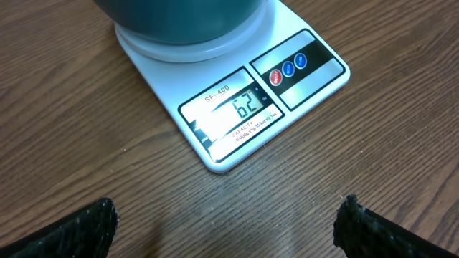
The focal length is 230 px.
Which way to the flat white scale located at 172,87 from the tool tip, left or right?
left
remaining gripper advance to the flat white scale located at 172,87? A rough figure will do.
around 0.12 meters
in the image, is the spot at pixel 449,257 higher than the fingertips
no
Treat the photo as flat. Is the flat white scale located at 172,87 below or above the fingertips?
above
